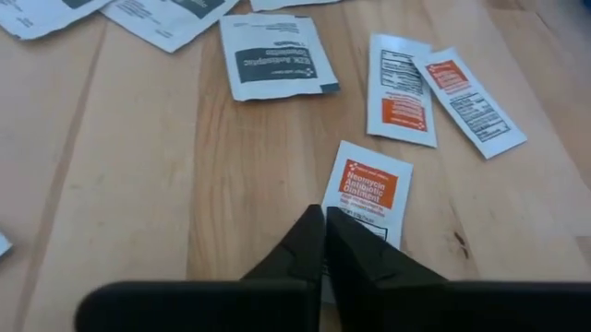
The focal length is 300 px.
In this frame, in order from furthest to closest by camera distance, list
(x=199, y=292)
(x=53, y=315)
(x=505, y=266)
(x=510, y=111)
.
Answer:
(x=510, y=111) > (x=505, y=266) > (x=53, y=315) > (x=199, y=292)

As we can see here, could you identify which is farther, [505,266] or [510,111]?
[510,111]

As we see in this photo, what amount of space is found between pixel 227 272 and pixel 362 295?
0.03 metres

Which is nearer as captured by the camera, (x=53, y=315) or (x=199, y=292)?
(x=199, y=292)

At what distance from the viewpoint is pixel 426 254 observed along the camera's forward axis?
0.274 ft

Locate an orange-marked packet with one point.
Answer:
(367, 192)

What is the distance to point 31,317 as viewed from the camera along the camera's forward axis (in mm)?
65

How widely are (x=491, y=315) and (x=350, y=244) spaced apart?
4.1 cm

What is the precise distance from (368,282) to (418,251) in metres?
0.03

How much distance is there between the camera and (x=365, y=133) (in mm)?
96

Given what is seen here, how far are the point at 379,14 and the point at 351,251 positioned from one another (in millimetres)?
96

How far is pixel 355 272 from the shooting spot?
0.07 m

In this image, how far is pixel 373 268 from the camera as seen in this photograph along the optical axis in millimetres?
63

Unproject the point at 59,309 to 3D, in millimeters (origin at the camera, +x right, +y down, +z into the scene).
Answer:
(-53, 32, 66)

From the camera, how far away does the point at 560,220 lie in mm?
94

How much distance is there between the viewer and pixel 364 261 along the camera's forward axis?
6.7 cm

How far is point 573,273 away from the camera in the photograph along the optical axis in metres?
0.09

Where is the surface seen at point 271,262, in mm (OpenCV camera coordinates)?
(-5, 21, 66)
